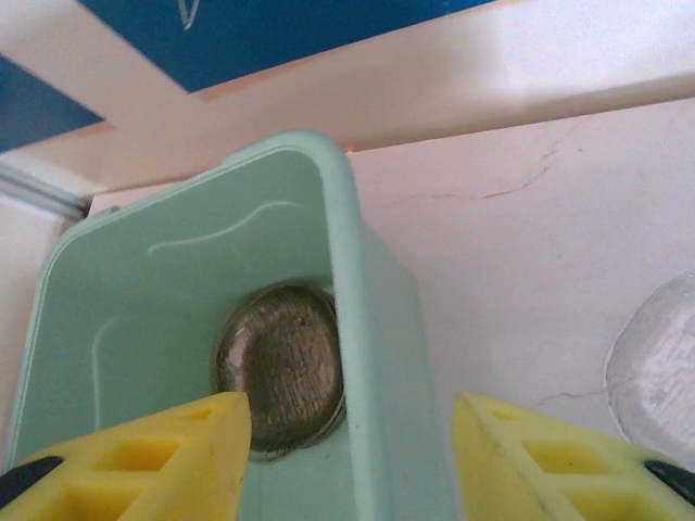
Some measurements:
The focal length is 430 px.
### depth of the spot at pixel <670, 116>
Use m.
0.327 m

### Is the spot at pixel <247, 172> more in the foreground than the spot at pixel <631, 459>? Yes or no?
No

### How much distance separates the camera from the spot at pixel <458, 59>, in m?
0.328 m

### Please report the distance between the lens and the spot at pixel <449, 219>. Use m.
0.385 m

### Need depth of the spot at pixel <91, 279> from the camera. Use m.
0.320 m

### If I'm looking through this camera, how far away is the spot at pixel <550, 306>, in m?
0.326 m

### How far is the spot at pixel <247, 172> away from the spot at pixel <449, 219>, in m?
0.205 m

